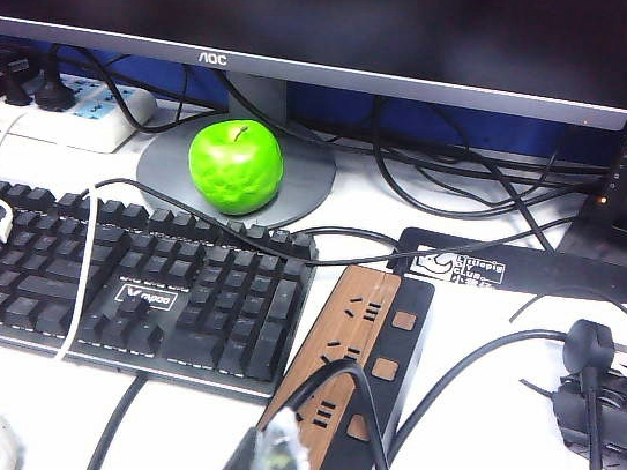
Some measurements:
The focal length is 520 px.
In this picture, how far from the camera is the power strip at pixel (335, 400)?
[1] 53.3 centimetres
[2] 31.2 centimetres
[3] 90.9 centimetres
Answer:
2
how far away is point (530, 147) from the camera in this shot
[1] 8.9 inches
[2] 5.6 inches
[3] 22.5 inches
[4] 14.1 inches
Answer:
3
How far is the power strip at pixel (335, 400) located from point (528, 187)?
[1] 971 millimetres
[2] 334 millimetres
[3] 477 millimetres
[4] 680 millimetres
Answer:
2
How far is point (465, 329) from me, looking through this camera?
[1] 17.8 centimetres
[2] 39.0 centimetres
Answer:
2
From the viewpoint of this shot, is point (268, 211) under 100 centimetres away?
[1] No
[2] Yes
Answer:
2
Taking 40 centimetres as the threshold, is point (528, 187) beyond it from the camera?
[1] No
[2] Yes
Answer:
2
